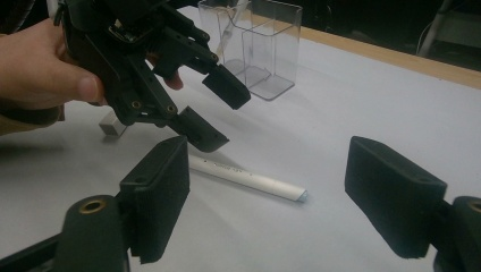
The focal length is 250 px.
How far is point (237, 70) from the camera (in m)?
0.334
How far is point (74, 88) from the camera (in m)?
0.164
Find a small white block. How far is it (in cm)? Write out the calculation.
Pixel: (111, 122)
Endpoints: (104, 117), (121, 134)
Span in the image = sqrt((121 - 104)^2 + (134 - 117)^2) = 24 px
Physical span ≈ 2.6 cm
Depth = focal length * physical span / span in the image = 250 * 2.6 / 24 = 27.1 cm
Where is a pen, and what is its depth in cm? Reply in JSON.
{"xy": [250, 180], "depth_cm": 22.1}
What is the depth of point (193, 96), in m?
0.342
